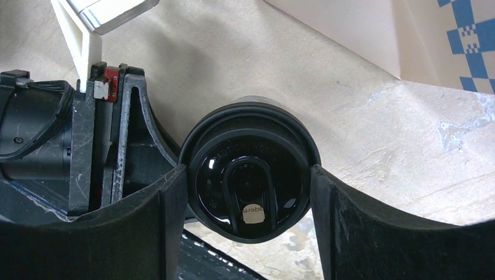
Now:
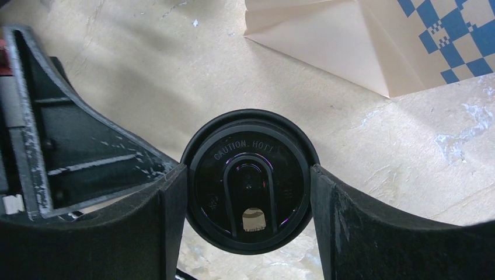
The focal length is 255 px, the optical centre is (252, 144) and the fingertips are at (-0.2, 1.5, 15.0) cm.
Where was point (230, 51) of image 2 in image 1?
[235, 9]
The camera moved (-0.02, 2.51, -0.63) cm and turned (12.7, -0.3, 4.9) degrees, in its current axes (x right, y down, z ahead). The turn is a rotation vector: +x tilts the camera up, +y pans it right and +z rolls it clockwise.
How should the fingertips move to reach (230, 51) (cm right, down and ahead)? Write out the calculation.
In image 1: (235, 9)
Lens distortion: small
Without the rotation = (235, 9) rotated by (-12.7, 0.3, -4.9) degrees = (229, 76)
Parallax in y = 76 - 51 = 25 px
Pixels from centre = 76 - 144 = -68 px
Depth = (focal length * move down - pixels from centre * move ahead) / parallax = (255 * 2.51 - (-68) * (-0.63)) / 25 = (640.05 - 42.84) / 25 = 597.21 / 25 = 23.9 cm
Right of the camera = (x - centre x) * depth / focal length = (230 - 252) * 23.9 / 255 = -2.1 cm
Down from the camera = (y - centre y) * depth / focal length = (51 - 144) * 23.9 / 255 = -8.7 cm
From the fingertips = (right, down, depth) - fingertips = (-2.1, -8.7, 23.9) - (-0.2, 1.5, 15.0) = (-1.9, -10.2, 8.9) cm
Is that point where the fingertips would close? no
